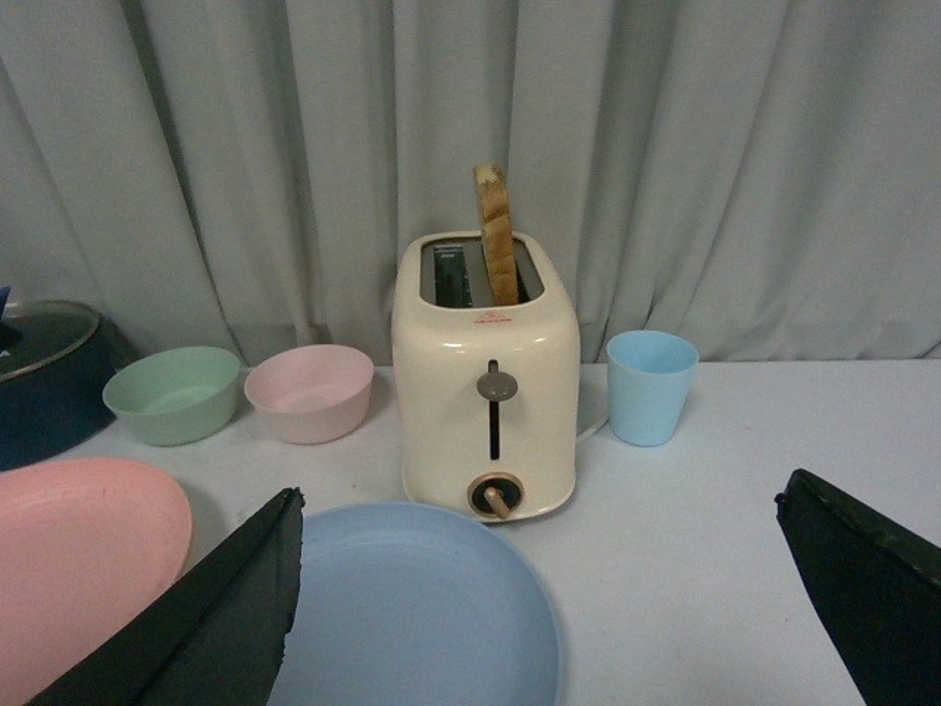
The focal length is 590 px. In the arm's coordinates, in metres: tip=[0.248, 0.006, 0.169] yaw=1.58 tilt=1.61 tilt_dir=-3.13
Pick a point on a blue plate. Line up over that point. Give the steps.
Blue plate: pixel (422, 609)
Spot straight below the gripper: below the picture
Offset right in the picture ≈ -0.046 m
Offset up in the picture ≈ 0.178 m
Picture right, in the arm's axes = (cos(yaw), sin(yaw)) = (cos(1.58), sin(1.58)) = (-0.009, 1.000)
Picture up, in the arm's axes = (-sin(yaw), cos(yaw)) = (-1.000, -0.009)
Move = offset right · picture right + offset up · picture up = -0.046 · (-0.009, 1.000) + 0.178 · (-1.000, -0.009) = (-0.178, -0.048) m
Target = tip + move = (0.248, 0.006) + (-0.178, -0.048) = (0.070, -0.042) m
Length of the move = √((-0.178)² + (-0.048)²) = 0.184 m
Lined up before moving (within 0.02 m)? 0.184 ≥ 0.02, so no
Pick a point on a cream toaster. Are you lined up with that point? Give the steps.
Cream toaster: pixel (485, 371)
Spot straight below the gripper: below the picture
Offset right in the picture ≈ -0.003 m
Offset up in the picture ≈ 0.245 m
Picture right, in the arm's axes = (cos(yaw), sin(yaw)) = (cos(1.58), sin(1.58)) = (-0.009, 1.000)
Picture up, in the arm's axes = (-sin(yaw), cos(yaw)) = (-1.000, -0.009)
Move = offset right · picture right + offset up · picture up = -0.003 · (-0.009, 1.000) + 0.245 · (-1.000, -0.009) = (-0.245, -0.005) m
Target = tip + move = (0.248, 0.006) + (-0.245, -0.005) = (0.003, 0.001) m
Length of the move = √((-0.245)² + (-0.005)²) = 0.245 m
Lined up (within 0.02 m)? 0.245 ≥ 0.02, so no
